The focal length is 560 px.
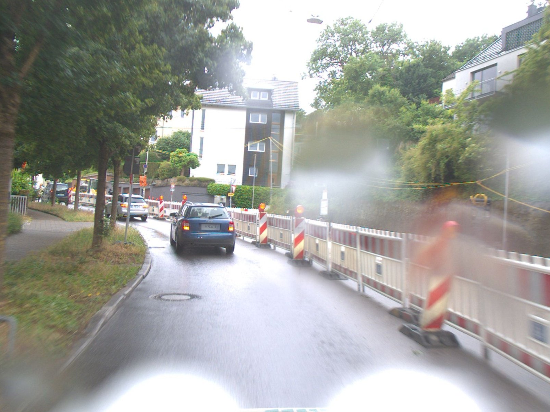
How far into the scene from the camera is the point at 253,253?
15999 millimetres

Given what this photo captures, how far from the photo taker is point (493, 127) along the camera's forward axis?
799 inches

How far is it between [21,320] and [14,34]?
10.2 ft

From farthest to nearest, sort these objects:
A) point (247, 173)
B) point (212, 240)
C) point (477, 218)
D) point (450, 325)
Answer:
1. point (247, 173)
2. point (477, 218)
3. point (212, 240)
4. point (450, 325)

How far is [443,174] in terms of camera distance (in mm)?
22243

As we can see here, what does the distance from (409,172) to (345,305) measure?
19.5 meters

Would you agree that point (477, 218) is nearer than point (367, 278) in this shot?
No

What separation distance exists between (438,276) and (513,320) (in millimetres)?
1063

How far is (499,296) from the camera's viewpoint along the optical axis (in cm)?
542

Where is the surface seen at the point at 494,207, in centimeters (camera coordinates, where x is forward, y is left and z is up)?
(2002, -793, -7)

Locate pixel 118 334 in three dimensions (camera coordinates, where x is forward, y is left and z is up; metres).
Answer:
(6.19, 1.74, -1.37)

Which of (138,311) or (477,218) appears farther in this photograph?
(477,218)

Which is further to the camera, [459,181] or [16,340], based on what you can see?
[459,181]

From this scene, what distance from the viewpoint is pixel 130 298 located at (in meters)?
8.26

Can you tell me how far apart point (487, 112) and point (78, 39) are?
1821 centimetres

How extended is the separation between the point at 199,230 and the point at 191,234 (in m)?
0.23

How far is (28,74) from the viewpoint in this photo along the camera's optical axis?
6.59 metres

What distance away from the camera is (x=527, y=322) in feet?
16.1

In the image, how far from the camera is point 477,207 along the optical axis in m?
18.2

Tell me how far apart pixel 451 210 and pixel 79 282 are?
56.9 ft

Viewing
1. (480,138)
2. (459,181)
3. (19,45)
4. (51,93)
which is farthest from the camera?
(459,181)

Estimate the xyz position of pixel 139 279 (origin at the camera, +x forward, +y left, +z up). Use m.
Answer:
(9.86, 2.41, -1.24)

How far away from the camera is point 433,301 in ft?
20.5
